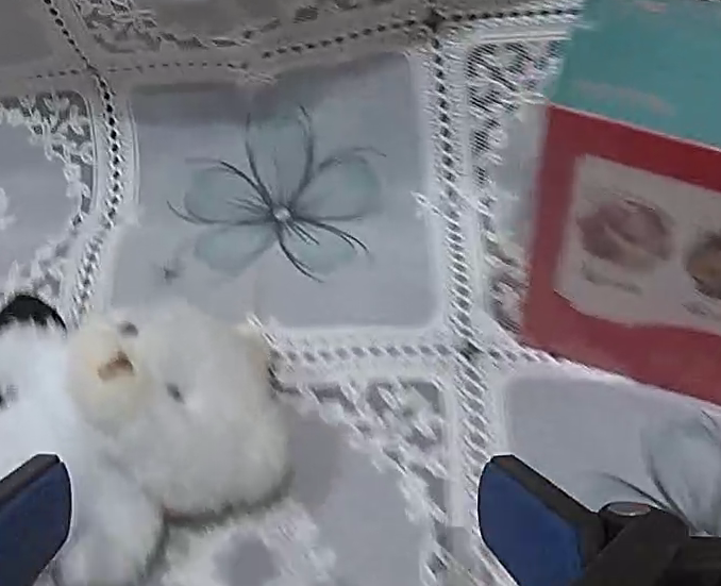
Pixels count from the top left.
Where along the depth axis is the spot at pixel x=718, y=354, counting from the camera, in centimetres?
18.8
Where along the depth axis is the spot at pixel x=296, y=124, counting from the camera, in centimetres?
26.1
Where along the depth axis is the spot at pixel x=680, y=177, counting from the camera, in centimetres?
15.4
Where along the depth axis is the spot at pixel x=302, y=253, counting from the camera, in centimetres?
25.2
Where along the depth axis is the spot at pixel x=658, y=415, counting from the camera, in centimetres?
21.0
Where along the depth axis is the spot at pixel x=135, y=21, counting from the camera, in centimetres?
22.1
